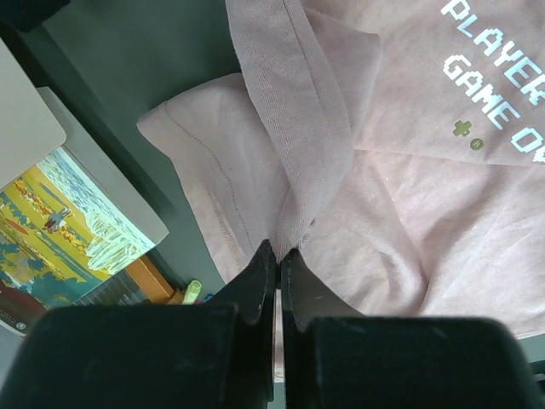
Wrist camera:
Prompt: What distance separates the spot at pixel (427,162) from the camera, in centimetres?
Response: 22.7 cm from the camera.

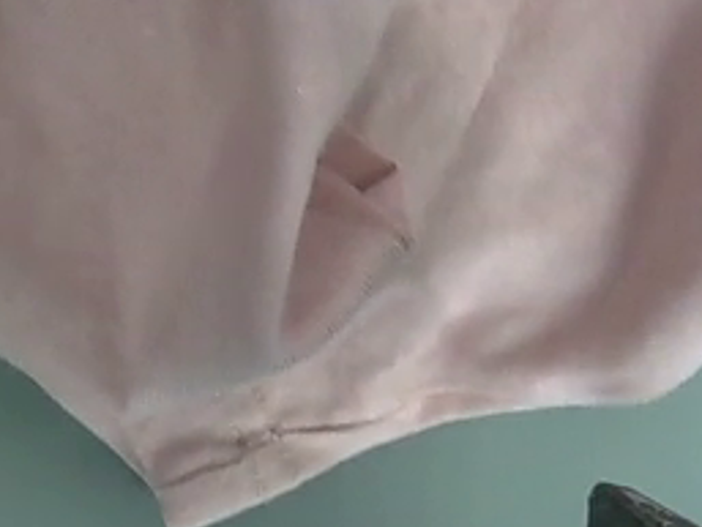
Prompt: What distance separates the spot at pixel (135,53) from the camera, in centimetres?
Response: 14.4 cm from the camera.

